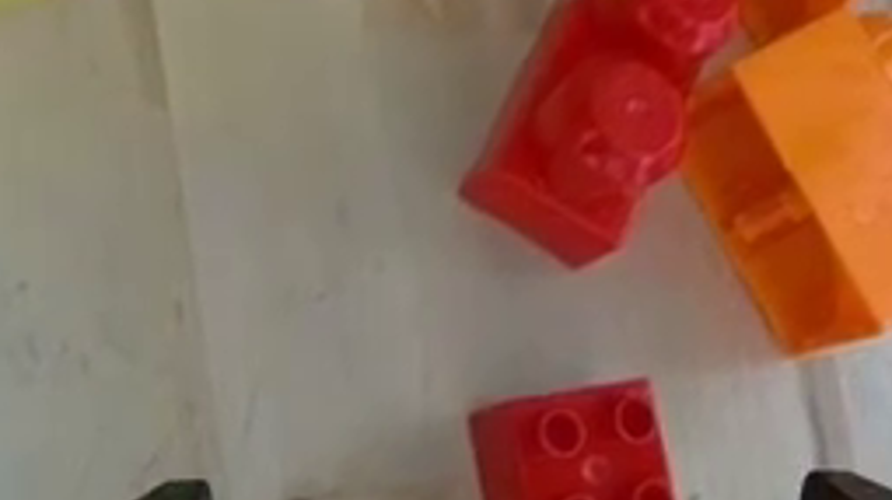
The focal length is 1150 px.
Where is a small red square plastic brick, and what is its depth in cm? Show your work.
Position in the image: (575, 473)
Edge pixels: (480, 492), (666, 459)
Size in pixels = sqrt((666 - 480)^2 + (492 - 459)^2) = 189 px
Real size: about 3.6 cm
Distance = focal length * real size / size in pixels = 1150 * 3.6 / 189 = 21.9 cm
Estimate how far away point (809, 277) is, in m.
0.241
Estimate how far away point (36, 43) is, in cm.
21.3
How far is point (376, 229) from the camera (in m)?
0.229
